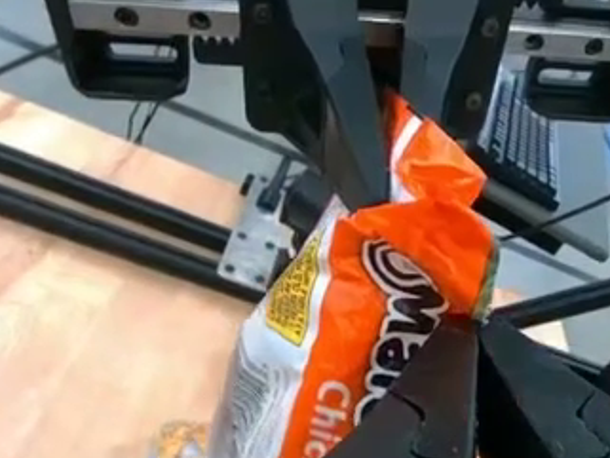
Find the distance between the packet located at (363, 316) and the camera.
110 mm

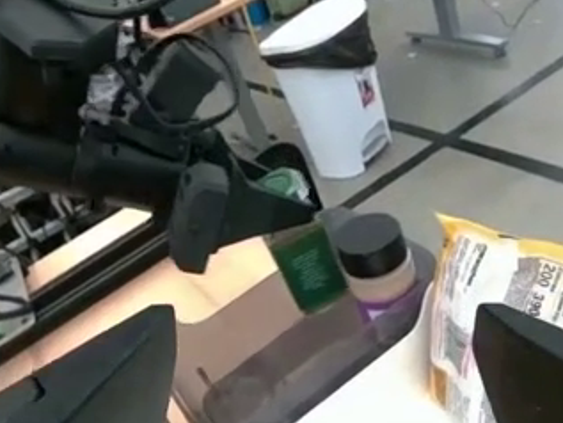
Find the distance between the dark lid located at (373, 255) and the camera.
370 mm

